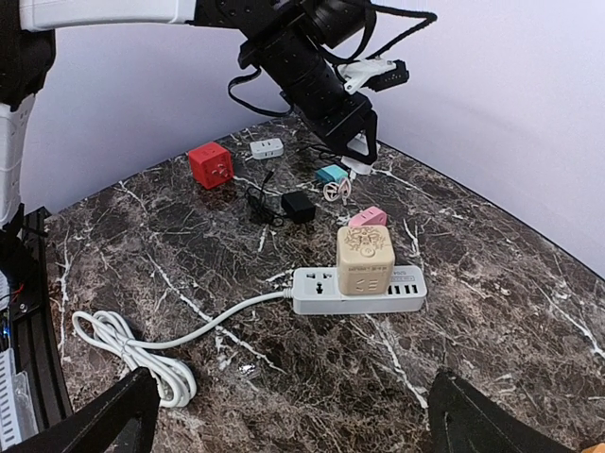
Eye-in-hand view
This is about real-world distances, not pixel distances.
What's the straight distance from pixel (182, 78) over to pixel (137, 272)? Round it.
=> Around 0.45 meters.
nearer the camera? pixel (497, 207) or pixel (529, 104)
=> It looks like pixel (529, 104) is nearer.
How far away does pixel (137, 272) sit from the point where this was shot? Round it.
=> It's 0.43 meters away.
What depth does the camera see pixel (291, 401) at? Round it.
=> It's roughly 0.30 meters from the lens.
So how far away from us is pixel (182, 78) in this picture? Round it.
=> 0.65 meters, roughly.
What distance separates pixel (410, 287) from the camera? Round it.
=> Pixel (410, 287) sits about 0.36 meters away.
